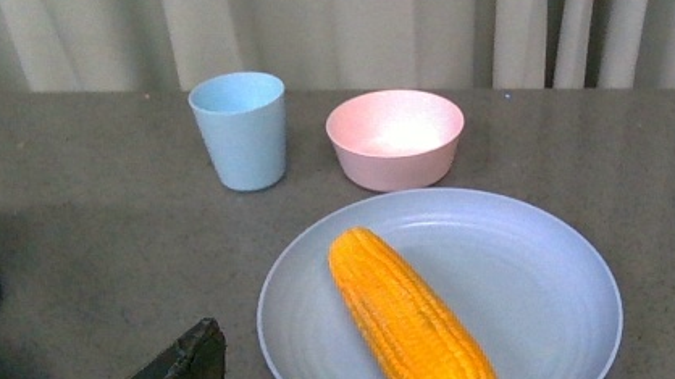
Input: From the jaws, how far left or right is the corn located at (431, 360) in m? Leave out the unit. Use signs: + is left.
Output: 0.010
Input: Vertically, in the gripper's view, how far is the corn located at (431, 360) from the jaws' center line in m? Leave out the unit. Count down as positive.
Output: 0.177
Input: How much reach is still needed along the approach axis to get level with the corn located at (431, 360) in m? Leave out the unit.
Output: 0.172
